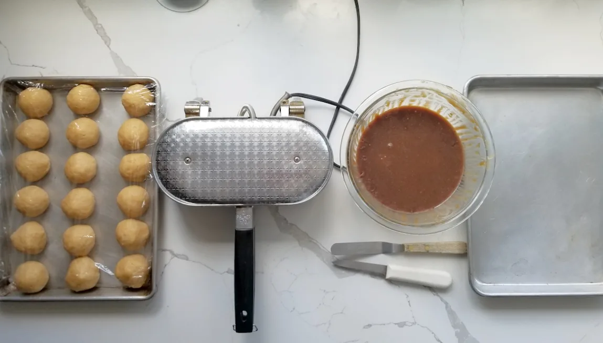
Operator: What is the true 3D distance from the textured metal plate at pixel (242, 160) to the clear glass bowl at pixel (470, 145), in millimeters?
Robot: 340 mm
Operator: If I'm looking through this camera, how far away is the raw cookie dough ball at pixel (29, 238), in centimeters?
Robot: 70.7 cm
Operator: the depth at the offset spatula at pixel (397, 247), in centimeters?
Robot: 72.9 cm
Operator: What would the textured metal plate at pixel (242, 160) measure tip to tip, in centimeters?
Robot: 25.2 cm
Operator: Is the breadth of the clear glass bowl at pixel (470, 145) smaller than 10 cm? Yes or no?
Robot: no
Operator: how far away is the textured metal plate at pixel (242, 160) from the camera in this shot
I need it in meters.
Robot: 0.681 m
